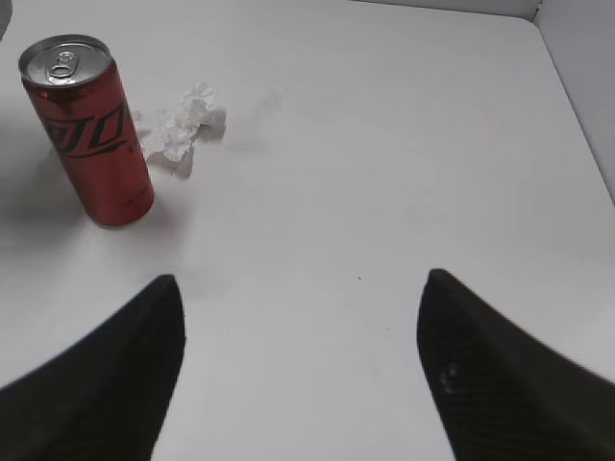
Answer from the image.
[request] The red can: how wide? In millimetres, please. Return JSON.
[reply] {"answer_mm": 54}
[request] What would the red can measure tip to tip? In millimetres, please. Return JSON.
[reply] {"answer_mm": 144}
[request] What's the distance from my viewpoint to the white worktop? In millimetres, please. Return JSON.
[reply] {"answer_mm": 441}
